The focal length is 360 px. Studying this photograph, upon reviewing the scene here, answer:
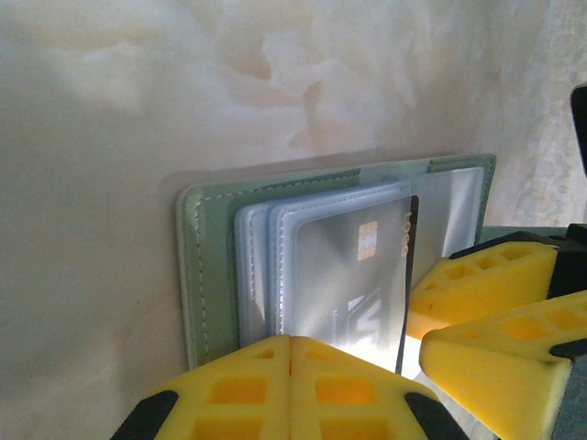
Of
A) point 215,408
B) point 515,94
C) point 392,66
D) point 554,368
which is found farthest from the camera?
point 515,94

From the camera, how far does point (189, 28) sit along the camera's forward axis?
70 millimetres

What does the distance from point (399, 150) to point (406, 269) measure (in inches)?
1.69

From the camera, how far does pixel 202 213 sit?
7.6cm

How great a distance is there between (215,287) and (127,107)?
41 millimetres

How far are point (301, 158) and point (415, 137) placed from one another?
0.062 meters

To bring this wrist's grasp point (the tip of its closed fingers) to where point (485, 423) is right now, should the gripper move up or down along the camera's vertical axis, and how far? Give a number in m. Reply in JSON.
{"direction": "down", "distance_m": 0.026}

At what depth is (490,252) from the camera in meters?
0.150

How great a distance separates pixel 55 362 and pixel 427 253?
13.3cm

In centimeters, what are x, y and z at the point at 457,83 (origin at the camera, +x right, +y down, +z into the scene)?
(7.2, -5.9, 15.2)

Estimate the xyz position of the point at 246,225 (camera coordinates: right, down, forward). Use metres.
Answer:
(-0.009, 0.000, 0.081)

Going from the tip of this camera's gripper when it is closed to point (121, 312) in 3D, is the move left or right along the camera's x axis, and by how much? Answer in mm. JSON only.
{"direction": "left", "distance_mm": 34}

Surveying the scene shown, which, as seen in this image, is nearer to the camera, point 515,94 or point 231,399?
point 231,399

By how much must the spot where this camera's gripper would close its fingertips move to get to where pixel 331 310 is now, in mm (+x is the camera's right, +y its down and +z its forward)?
(12, -10, 8)

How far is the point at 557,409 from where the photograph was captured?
9.4cm

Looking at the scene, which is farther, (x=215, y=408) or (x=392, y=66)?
(x=392, y=66)

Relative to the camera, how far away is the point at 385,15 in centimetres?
11.0

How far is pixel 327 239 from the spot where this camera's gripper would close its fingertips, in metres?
0.031

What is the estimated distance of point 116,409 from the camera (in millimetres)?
75

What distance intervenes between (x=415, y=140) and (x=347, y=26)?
5.5cm

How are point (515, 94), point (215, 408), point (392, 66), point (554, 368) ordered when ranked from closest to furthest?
point (215, 408), point (554, 368), point (392, 66), point (515, 94)

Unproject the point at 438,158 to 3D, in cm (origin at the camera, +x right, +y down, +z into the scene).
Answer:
(6.1, -2.6, 14.4)

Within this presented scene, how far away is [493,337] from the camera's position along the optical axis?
10.6cm

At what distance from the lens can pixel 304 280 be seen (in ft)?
0.301

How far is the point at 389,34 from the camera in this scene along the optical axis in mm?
114

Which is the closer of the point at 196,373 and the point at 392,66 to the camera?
the point at 196,373

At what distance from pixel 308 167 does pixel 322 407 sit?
62 millimetres
